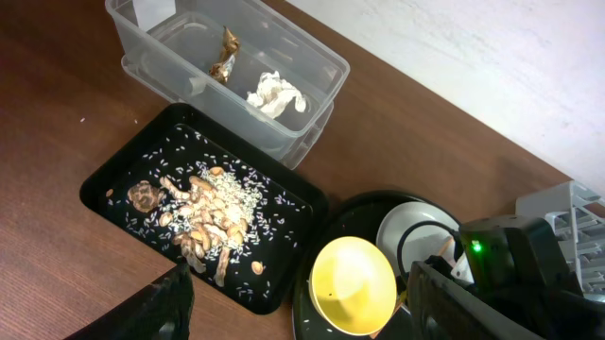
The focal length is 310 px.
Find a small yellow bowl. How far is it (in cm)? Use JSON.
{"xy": [352, 281], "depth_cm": 43.4}
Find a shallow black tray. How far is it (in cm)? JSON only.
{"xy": [181, 127], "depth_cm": 45.9}
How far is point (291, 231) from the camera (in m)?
0.445
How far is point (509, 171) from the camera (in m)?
0.667
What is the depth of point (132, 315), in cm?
6.4
